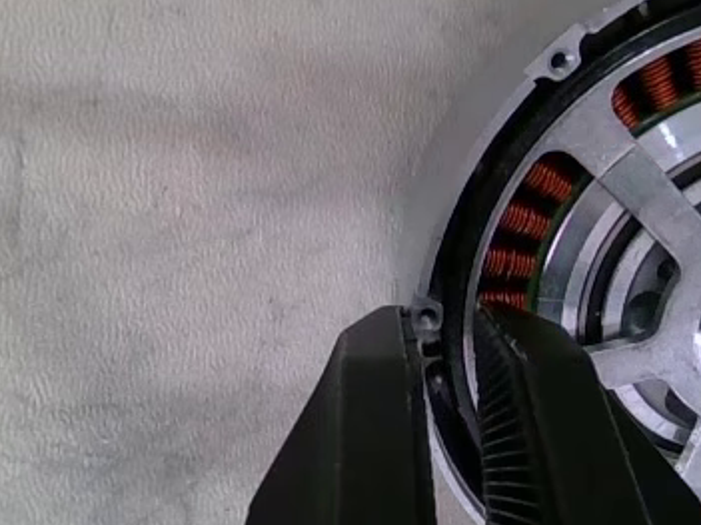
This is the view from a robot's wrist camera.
In this photo, does the surface at (264, 88) lie less than 80 millimetres from the point the shot was taken from? Reply YES or NO. NO
Am I right that the surface at (210, 62) is closer to the camera than the surface at (580, 362), or not? Reply YES or NO. NO
What's the range from the camera to the surface at (408, 450)? In mm, please. Number only. 68
How far into the scene is the surface at (562, 254), counting from the camera? In mm, please. Number only. 113
Where along the depth axis is the surface at (12, 112), counting from the camera? In mm, please. Number only. 110
What distance separates the surface at (6, 242) from the camera? In mm, please. Number only. 112
